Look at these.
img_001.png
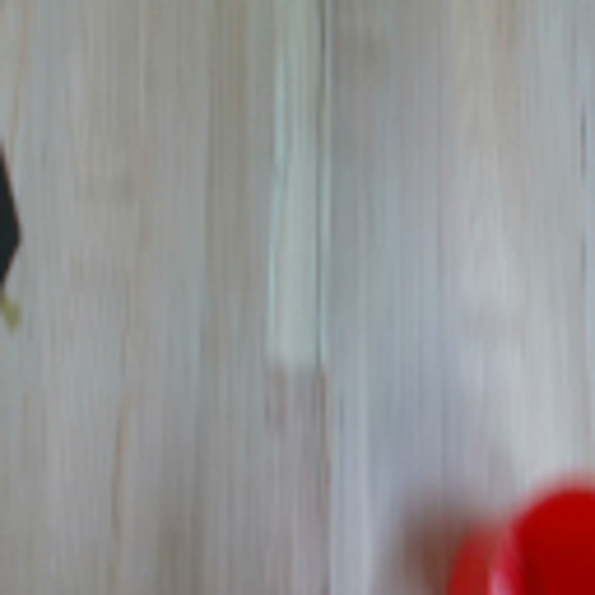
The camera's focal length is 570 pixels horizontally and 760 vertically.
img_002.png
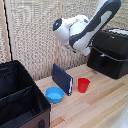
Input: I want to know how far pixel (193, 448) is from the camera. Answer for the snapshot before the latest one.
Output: Roughly 0.297 meters.
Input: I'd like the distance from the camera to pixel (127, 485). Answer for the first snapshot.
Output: Roughly 0.292 meters.
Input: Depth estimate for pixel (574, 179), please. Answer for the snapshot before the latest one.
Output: Roughly 0.335 meters.
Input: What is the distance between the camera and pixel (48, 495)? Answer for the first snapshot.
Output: Roughly 0.289 meters.
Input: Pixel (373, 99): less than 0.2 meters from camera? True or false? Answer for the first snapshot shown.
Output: False.
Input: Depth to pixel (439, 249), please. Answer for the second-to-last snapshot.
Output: Roughly 0.324 meters.
